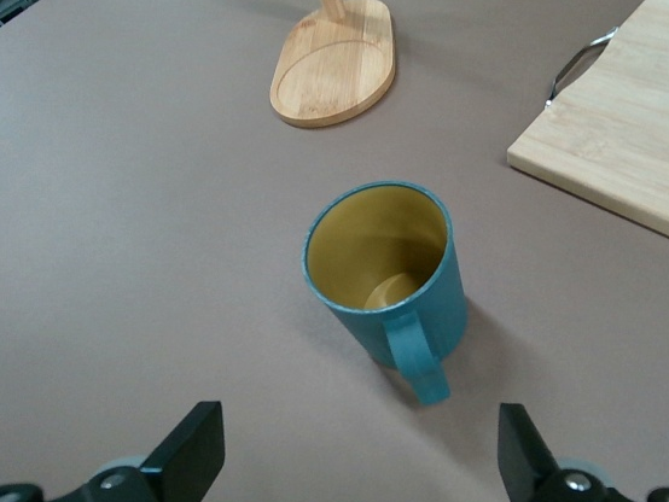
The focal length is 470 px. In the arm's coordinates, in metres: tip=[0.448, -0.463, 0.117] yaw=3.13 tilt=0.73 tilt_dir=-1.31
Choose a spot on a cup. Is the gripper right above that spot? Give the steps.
Cup: at (389, 275)
Spot straight below the gripper: (426, 485)
Offset right in the image ≈ -0.017 m
Offset up in the image ≈ 0.135 m
Image right, in the arm's axes = (cos(yaw), sin(yaw)) = (cos(3.13), sin(3.13)) = (-1.000, 0.012)
Image up, in the arm's axes = (-sin(yaw), cos(yaw)) = (-0.012, -1.000)
Move = offset right * image right + offset up * image up = -0.017 * (-1.000, 0.012) + 0.135 * (-0.012, -1.000) = (0.015, -0.135) m
Goal = tip + move = (0.448, -0.463) + (0.015, -0.135) = (0.463, -0.598) m
Length of the move = sqrt(0.015^2 + (-0.135)^2) = 0.136 m
Lined up (within 0.02 m)? 0.136 >= 0.02, so no
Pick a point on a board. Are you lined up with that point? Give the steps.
Board: at (658, 117)
Spot straight below the gripper: (426, 485)
Offset right in the image ≈ 0.192 m
Offset up in the image ≈ 0.232 m
Image right, in the arm's axes = (cos(yaw), sin(yaw)) = (cos(3.13), sin(3.13)) = (-1.000, 0.012)
Image up, in the arm's axes = (-sin(yaw), cos(yaw)) = (-0.012, -1.000)
Move = offset right * image right + offset up * image up = 0.192 * (-1.000, 0.012) + 0.232 * (-0.012, -1.000) = (-0.195, -0.230) m
Goal = tip + move = (0.448, -0.463) + (-0.195, -0.230) = (0.253, -0.693) m
Length of the move = sqrt((-0.195)^2 + (-0.230)^2) = 0.302 m
Lined up (within 0.02 m)? 0.302 >= 0.02, so no
